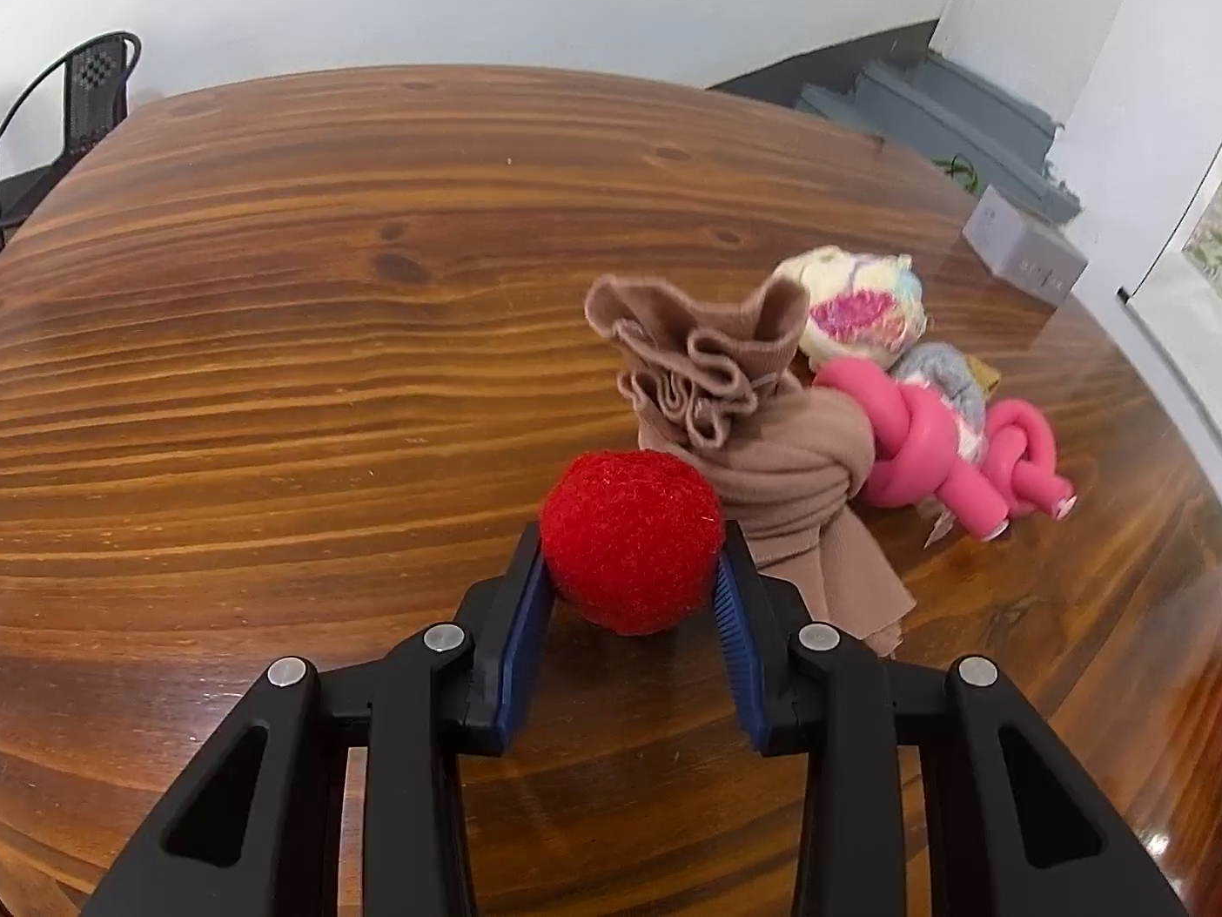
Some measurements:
Looking at this photo, what's the depth of the grey box seen at 1023,250?
(A) 77.7 centimetres
(B) 35.7 centimetres
B
Tell me how wide the red pompom seen at 631,525 is.
(A) 3.7 centimetres
(B) 2.3 centimetres
(C) 6.1 centimetres
(D) 1.4 centimetres
A
camera to the red pompom seen at 631,525 distance pls
(A) 14.7 centimetres
(B) 10.2 centimetres
B
